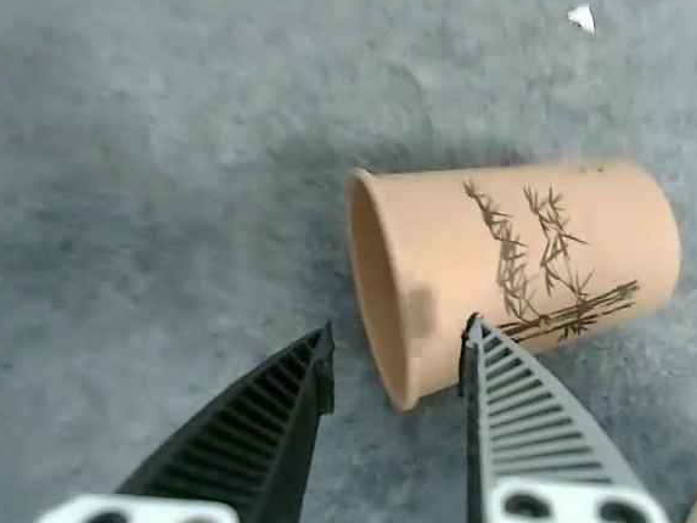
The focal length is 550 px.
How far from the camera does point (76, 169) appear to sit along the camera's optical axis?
0.701 ft

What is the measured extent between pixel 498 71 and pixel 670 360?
12.9 cm

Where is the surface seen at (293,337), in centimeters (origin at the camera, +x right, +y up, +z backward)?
(-2.0, -2.7, -19.9)

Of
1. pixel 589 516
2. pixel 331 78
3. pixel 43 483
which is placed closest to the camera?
pixel 589 516

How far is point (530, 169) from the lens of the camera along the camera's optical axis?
0.16 metres

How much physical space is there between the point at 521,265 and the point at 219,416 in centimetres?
8.3

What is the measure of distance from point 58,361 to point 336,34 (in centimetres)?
16.6

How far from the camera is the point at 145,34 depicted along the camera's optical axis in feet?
0.76

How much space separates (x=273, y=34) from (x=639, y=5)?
0.499ft

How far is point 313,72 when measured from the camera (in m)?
0.23

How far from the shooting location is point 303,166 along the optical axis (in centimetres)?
21.7

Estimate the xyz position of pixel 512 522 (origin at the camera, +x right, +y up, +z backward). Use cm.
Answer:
(2.2, -3.4, -7.2)

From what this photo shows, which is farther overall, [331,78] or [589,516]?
[331,78]

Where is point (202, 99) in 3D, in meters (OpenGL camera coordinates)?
(-0.059, 0.066, -0.224)

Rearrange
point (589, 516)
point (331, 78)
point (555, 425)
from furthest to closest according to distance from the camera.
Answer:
point (331, 78) > point (555, 425) > point (589, 516)

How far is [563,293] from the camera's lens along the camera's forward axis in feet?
0.48

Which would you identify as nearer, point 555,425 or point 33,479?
point 555,425

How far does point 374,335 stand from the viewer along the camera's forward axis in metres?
0.20

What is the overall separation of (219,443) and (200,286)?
4.62 inches

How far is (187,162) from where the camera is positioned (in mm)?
218

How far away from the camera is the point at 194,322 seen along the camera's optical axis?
0.660 feet

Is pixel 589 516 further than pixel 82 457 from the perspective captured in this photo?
No

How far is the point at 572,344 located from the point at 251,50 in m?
0.17
